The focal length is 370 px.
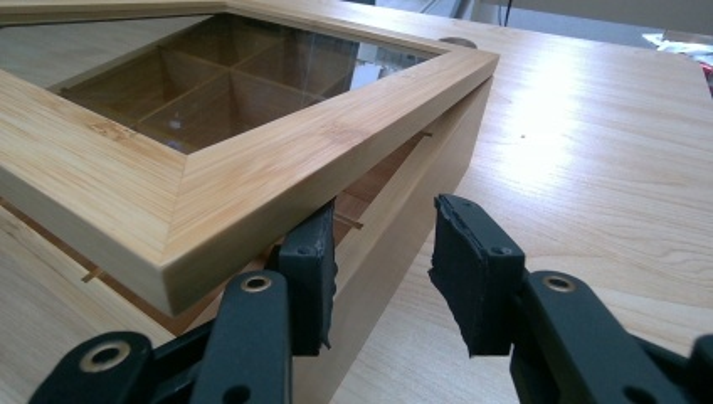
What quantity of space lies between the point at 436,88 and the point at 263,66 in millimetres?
153

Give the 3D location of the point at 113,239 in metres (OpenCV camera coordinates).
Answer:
(-0.041, 0.007, 0.062)

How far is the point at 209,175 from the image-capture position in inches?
3.11

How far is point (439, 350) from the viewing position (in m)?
0.182

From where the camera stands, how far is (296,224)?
85mm

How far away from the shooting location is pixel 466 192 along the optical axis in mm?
258

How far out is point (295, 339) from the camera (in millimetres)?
74

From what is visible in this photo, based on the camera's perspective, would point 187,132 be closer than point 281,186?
No

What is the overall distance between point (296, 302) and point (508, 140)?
27.5 cm

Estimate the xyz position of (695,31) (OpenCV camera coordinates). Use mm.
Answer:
(1191, -598, 1279)

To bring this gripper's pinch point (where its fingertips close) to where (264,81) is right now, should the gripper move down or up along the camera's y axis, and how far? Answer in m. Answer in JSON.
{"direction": "up", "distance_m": 0.079}

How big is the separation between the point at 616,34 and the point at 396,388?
87.18 inches

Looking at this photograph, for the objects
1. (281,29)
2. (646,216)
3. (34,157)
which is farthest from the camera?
(281,29)

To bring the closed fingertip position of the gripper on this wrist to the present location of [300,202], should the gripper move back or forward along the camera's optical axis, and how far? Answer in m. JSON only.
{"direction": "back", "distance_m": 0.029}

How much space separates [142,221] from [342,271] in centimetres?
6.8

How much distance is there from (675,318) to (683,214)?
8.9 centimetres

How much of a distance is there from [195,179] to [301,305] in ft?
0.114

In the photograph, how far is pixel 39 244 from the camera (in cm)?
12.5

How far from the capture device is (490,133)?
308 mm

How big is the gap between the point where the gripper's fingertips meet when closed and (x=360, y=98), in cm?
5.8

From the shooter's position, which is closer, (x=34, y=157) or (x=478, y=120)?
(x=34, y=157)

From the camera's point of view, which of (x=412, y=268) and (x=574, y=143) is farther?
(x=574, y=143)

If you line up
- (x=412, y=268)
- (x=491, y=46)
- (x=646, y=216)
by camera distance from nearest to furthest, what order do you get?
(x=412, y=268) < (x=646, y=216) < (x=491, y=46)

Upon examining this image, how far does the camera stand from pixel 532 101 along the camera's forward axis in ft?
1.122

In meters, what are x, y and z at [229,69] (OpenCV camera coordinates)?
(-0.083, -0.086, 0.239)

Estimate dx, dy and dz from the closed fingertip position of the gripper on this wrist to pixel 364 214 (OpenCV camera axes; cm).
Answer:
(-0.5, -0.1, 3.3)

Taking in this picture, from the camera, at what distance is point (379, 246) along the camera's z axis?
0.144 meters
